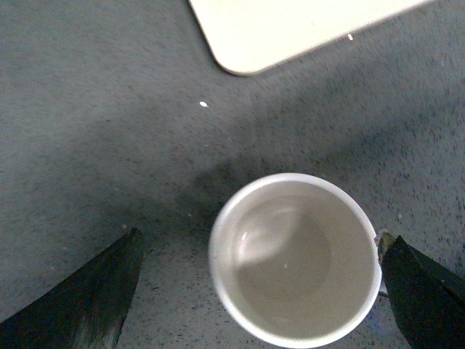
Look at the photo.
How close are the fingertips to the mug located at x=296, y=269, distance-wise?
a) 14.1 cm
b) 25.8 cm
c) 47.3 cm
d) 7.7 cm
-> a
